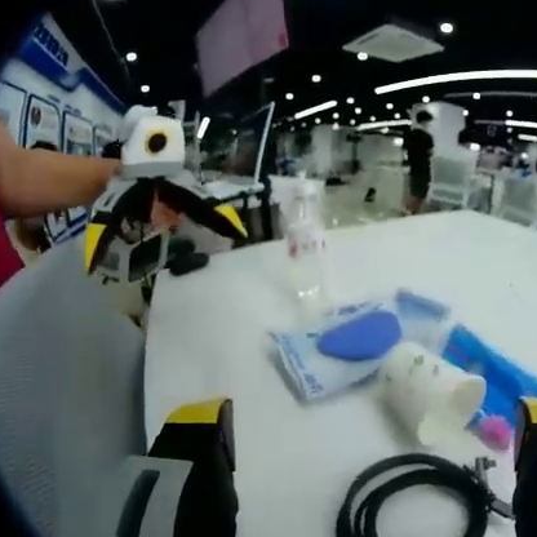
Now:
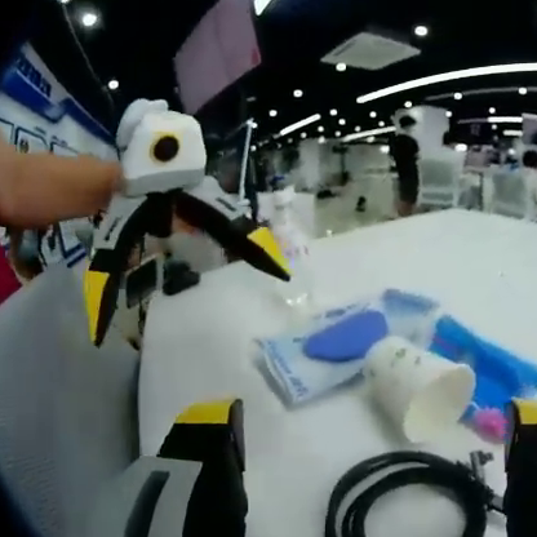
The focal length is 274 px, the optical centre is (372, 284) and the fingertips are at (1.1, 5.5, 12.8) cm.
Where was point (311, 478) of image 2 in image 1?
[324, 476]
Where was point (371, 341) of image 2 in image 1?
[386, 344]
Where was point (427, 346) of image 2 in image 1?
[440, 352]
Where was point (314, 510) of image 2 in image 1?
[325, 507]
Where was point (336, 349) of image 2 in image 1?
[350, 347]
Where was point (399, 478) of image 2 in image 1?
[408, 478]
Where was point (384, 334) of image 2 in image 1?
[398, 338]
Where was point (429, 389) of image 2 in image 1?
[444, 399]
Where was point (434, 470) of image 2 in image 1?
[441, 472]
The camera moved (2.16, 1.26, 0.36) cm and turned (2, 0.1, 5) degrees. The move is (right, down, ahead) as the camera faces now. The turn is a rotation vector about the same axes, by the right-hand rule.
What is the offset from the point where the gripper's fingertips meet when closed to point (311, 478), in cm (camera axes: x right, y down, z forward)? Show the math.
Match in image 1: (324, 476)
Lens distortion: too large to triangulate
Depth ≈ 16.5 cm
Right of the camera ≈ -4.6 cm
Down from the camera ≈ 14.7 cm
Offset = (right, down, depth) − fingertips = (-4.6, 14.7, 16.5) − (1.1, 5.5, 12.8) = (-5.7, 9.2, 3.7) cm
Would closing now pinch that exact spot? no
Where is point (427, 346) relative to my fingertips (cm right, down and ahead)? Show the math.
Match in image 1: (440, 352)
Lens distortion: small
Corrected for the turn = (440, 352) rotated by (-2, -0.1, -5) degrees = (446, 356)
Shift in x = 446 − 427 = 19 px
Pixels from centre = 446 − 372 = 74 px
Depth = (focal length × move right − pixels from centre × move ahead) / shift = (274 × 2.16 − 74 × 0.36) / 19 = (591.84 − 26.64) / 19 = 565.2 / 19 = 29.7 cm
Right of the camera ≈ 6.2 cm
Down from the camera ≈ 7.0 cm
Offset = (right, down, depth) − fingertips = (6.2, 7.0, 29.7) − (1.1, 5.5, 12.8) = (5.1, 1.5, 16.9) cm
Would closing now pinch that exact spot? no
